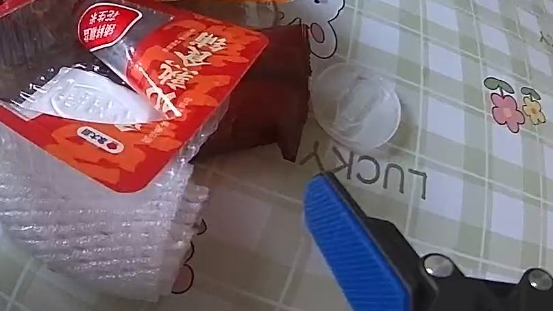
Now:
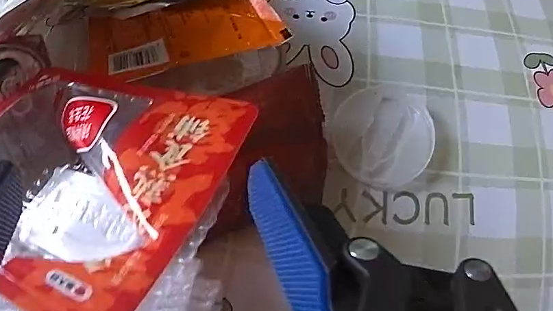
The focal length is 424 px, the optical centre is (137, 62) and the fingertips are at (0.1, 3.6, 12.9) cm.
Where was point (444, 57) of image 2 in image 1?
[416, 58]
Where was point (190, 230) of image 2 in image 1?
[212, 112]
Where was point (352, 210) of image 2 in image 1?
[322, 160]
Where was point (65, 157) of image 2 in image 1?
[71, 60]
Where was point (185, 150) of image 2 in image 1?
[205, 55]
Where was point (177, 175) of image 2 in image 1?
[198, 71]
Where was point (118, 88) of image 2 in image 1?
[140, 2]
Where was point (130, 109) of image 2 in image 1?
[154, 18]
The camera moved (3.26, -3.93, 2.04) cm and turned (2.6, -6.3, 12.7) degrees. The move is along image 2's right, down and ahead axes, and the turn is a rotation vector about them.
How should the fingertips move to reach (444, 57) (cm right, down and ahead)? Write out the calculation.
In image 1: (416, 58)
Lens distortion: too large to triangulate
Estimated depth ≈ 24.0 cm
Right of the camera ≈ 21.6 cm
Down from the camera ≈ -0.3 cm
Offset = (right, down, depth) − fingertips = (21.6, -0.3, 24.0) − (0.1, 3.6, 12.9) = (21.5, -3.9, 11.1) cm
Between the fingers? no
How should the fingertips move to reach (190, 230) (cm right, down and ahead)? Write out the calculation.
In image 1: (212, 112)
Lens distortion: too large to triangulate
Estimated depth ≈ 13.5 cm
Right of the camera ≈ 1.8 cm
Down from the camera ≈ 5.7 cm
Offset = (right, down, depth) − fingertips = (1.8, 5.7, 13.5) − (0.1, 3.6, 12.9) = (1.7, 2.1, 0.6) cm
Between the fingers? no
